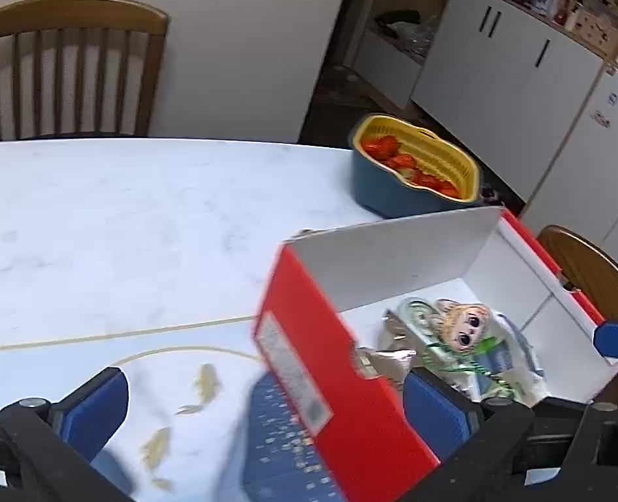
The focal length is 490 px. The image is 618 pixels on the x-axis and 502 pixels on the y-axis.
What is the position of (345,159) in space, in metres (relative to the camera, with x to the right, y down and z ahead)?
(0.054, -0.134, 0.708)

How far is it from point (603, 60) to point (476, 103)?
76.7cm

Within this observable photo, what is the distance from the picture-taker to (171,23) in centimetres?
113.0

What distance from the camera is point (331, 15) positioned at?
132.1 centimetres

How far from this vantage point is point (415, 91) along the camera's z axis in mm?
2720

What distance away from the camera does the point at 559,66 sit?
6.197ft

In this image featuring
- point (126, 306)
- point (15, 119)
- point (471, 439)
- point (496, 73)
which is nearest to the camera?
point (471, 439)

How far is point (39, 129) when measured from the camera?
106.3cm

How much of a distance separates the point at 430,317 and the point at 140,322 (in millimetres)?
274

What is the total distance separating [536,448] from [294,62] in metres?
1.43

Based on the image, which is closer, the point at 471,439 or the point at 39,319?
the point at 471,439

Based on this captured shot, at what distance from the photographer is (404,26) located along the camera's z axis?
2795mm

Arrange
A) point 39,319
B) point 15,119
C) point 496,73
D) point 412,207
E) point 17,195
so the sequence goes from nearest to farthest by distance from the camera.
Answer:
1. point 39,319
2. point 17,195
3. point 412,207
4. point 15,119
5. point 496,73

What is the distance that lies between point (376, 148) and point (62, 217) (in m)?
0.37

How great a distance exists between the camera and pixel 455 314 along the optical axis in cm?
44.1

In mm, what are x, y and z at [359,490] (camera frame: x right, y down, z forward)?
(38, 167, 313)

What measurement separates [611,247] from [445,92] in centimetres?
123.3

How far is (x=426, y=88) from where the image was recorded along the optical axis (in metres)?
2.63

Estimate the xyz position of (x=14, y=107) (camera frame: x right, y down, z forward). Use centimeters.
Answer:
(-70.1, -35.3, 98.4)

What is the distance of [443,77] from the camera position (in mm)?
2506

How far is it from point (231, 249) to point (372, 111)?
2597 mm

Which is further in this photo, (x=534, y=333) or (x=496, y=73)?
(x=496, y=73)

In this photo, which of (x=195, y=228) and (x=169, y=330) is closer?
(x=169, y=330)
